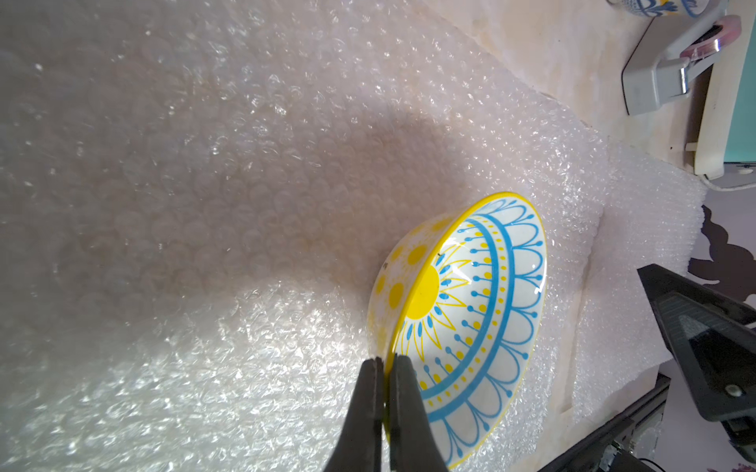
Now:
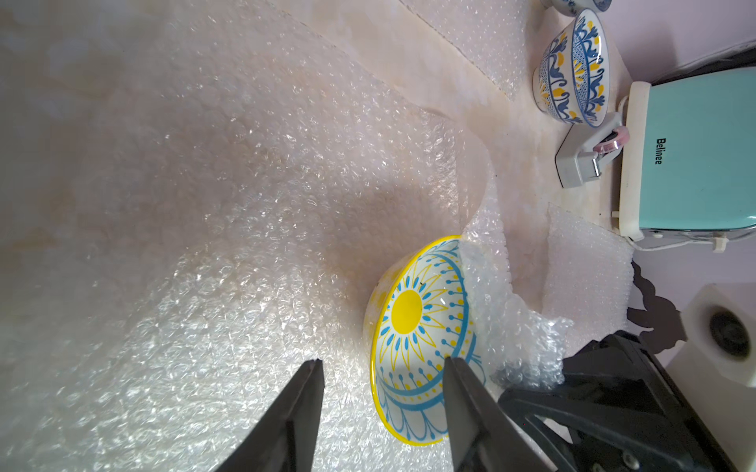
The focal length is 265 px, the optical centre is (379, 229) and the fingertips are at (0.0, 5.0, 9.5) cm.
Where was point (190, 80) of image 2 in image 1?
out of view
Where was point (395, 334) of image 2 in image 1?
[407, 321]
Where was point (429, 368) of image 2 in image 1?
[448, 357]
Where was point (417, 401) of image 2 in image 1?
[437, 405]
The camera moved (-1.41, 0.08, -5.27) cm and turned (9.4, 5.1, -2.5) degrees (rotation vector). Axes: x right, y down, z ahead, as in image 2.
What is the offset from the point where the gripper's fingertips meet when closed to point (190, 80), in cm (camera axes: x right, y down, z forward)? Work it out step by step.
Same point in image 1: out of view, so can't triangulate
Depth by eye ≈ 13.2 cm
Right of the camera ≈ -9.5 cm
Down from the camera ≈ -7.0 cm
From the fingertips = (right, down, depth) - fingertips = (-9.5, -7.0, 13.2) - (0.0, 5.0, 9.5) = (-9.5, -12.0, 3.7) cm
Is that point where the fingertips would close? no
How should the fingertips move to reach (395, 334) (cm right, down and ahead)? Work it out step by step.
Same point in image 1: (407, 321)
Lens distortion: small
With the camera's turn undone = (407, 321) rotated by (-9.4, -5.1, 2.5) degrees = (379, 373)
Parallax in y = 373 - 334 = 39 px
Pixels from centre = 373 - 229 = 144 px
Depth = (focal length · move down - pixels from centre · move ahead) / parallax = (265 · 0.08 - 144 · (-5.27)) / 39 = (21.2 - (-758.88)) / 39 = 780.08 / 39 = 20.0 cm
Right of the camera ≈ 1.2 cm
Down from the camera ≈ 7.5 cm
From the fingertips = (right, down, depth) - fingertips = (1.2, 7.5, 20.0) - (0.0, 5.0, 9.5) = (1.2, 2.5, 10.5) cm
Is that point where the fingertips would close? no
